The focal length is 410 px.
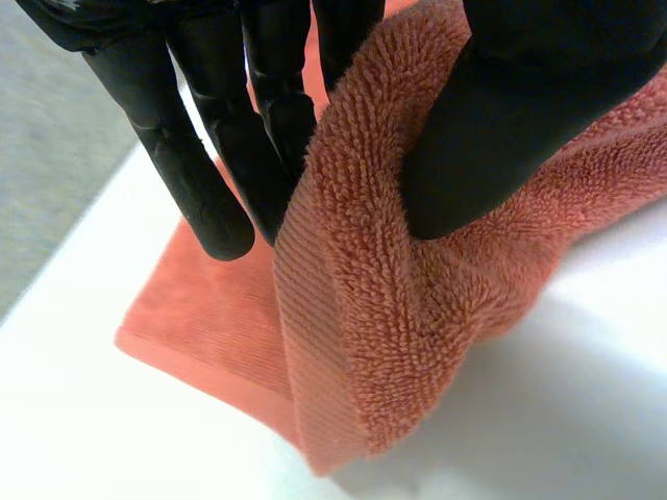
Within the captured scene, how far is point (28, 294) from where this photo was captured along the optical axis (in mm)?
542

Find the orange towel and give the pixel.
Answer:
(396, 313)

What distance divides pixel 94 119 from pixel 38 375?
0.345 m

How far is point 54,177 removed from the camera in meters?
0.547

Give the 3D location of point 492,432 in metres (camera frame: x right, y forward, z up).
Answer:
(0.062, 0.160, -0.071)

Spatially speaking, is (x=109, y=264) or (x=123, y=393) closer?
(x=123, y=393)

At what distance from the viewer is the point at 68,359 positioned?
1.255 feet

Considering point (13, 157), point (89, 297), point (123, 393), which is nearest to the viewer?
point (123, 393)

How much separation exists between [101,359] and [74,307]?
13.0 centimetres

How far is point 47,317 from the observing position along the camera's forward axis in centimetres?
46.7

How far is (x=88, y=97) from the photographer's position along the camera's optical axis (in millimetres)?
547

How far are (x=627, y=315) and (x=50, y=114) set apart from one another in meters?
0.641

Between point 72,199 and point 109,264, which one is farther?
point 72,199

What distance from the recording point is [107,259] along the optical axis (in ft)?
1.484

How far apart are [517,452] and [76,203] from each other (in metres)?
0.619

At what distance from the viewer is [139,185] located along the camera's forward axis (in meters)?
0.511

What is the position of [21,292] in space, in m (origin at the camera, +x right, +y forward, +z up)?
(-0.429, 0.555, -0.053)

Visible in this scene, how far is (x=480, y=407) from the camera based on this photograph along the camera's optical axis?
0.166 metres
